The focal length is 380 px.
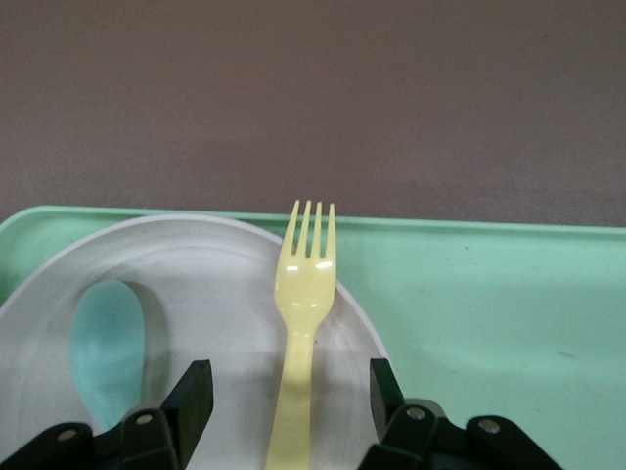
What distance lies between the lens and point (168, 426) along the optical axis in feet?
0.367

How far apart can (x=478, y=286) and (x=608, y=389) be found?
7.8cm

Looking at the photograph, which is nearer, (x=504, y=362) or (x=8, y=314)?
(x=8, y=314)

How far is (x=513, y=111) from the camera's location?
19.8 cm

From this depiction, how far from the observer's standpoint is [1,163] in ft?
0.683

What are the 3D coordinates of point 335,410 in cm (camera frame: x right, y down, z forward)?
(1.0, 8.4, 18.1)

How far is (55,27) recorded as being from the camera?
0.214 meters

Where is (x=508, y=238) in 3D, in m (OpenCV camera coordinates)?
(0.097, 0.001, 0.190)

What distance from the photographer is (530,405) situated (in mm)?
183

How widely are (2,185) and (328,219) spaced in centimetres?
18.4

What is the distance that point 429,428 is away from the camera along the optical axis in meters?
0.104

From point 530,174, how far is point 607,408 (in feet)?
0.393

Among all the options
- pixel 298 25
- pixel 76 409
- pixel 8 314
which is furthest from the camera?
pixel 298 25

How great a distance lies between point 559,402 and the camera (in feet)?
0.600

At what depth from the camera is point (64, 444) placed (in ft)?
0.323

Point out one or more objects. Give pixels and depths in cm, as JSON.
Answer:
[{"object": "fork", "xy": [305, 322], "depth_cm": 16.9}, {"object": "plate", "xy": [216, 285], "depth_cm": 19.2}]

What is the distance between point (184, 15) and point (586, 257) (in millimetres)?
250
